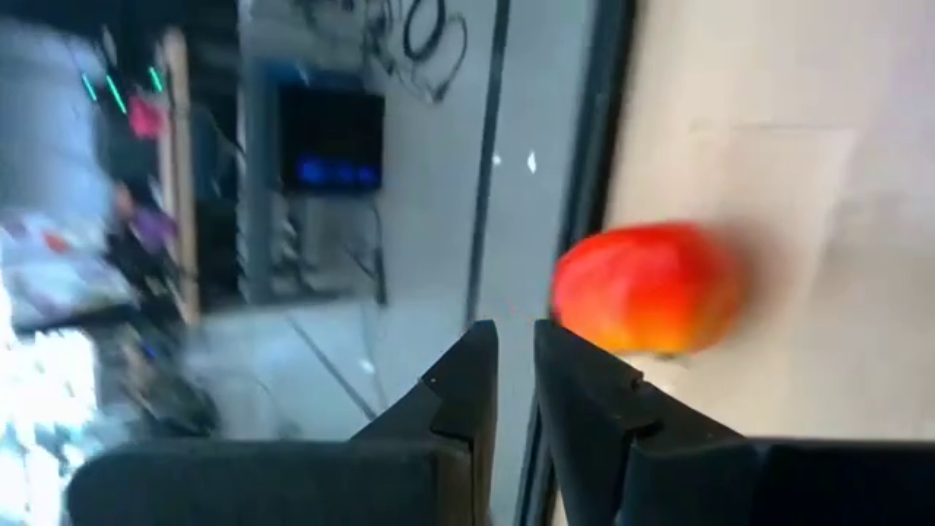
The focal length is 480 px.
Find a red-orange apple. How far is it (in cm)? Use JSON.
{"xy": [652, 287], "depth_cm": 19.2}
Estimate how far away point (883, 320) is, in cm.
18.4
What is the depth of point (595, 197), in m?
0.279
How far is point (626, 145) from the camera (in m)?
0.270
